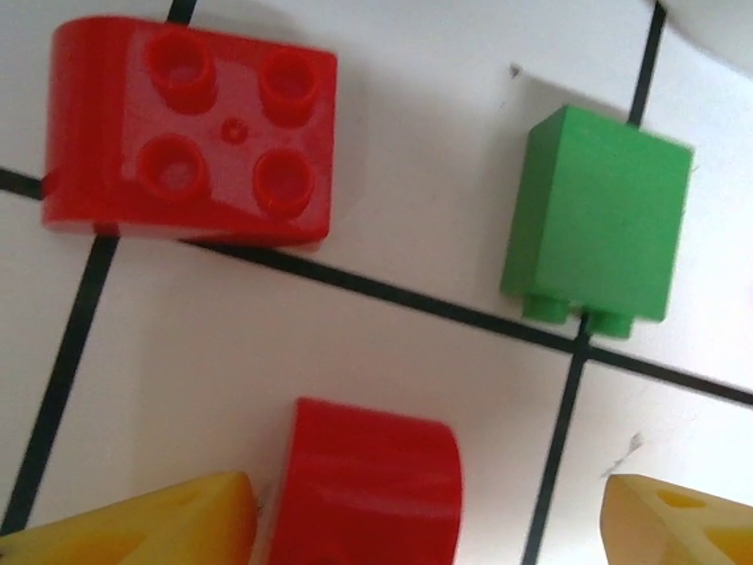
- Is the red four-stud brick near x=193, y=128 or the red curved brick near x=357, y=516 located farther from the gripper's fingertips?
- the red four-stud brick
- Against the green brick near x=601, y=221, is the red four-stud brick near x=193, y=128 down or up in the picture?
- up
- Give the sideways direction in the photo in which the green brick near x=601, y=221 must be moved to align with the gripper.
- left
